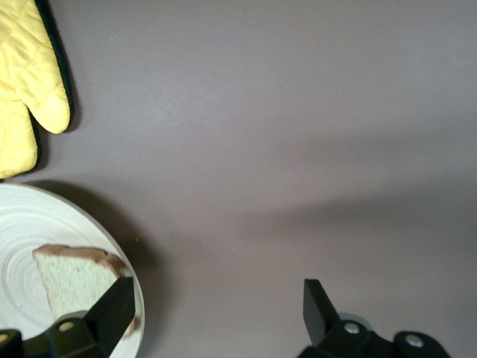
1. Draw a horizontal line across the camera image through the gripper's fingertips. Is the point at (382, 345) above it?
no
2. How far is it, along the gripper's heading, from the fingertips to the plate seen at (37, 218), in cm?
around 18.6 cm
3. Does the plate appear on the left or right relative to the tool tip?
left
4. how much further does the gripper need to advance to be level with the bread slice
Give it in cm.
around 16.1 cm
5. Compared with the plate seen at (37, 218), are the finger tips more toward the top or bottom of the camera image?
bottom
